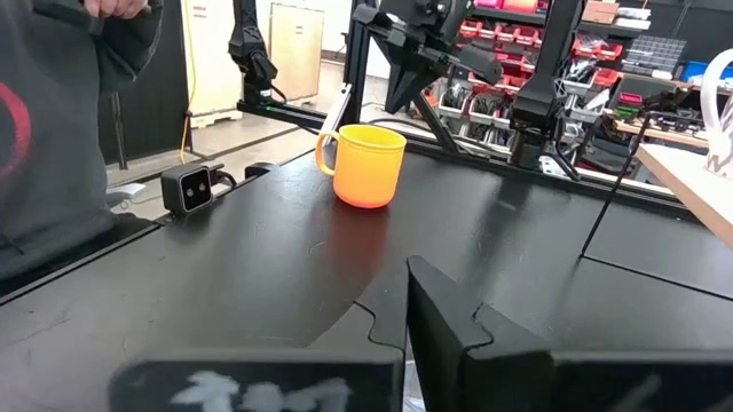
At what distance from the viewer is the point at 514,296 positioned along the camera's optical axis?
1.202 ft

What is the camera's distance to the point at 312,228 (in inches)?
16.93

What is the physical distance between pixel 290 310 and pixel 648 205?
0.668 meters

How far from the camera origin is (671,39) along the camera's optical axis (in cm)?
303.0

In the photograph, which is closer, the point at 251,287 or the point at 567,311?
the point at 251,287

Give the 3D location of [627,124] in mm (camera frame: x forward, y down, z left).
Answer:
(2301, -520, -1629)

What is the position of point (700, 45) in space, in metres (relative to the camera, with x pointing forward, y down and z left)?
(3.024, -1.331, -2.740)

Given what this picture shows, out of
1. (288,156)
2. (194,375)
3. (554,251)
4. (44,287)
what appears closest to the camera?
(194,375)

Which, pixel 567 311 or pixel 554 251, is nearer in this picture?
pixel 567 311

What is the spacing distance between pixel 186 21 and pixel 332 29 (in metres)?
1.678

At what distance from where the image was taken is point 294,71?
11.519ft

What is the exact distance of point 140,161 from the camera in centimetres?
239.6

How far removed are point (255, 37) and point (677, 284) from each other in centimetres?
84.1

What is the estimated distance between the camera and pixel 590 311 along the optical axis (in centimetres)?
36.0

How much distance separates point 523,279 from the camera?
15.56 inches

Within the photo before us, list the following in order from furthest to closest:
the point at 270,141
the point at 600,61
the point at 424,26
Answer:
the point at 270,141
the point at 600,61
the point at 424,26

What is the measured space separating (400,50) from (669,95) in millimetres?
2816

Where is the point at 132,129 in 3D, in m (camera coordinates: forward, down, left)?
(2.302, -0.483, 1.469)

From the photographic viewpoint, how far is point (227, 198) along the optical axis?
46.7cm

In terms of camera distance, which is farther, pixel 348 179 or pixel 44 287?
pixel 348 179

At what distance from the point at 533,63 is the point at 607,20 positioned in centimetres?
39.5

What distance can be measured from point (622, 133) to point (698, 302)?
2397 mm

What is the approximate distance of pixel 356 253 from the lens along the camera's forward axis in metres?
0.397
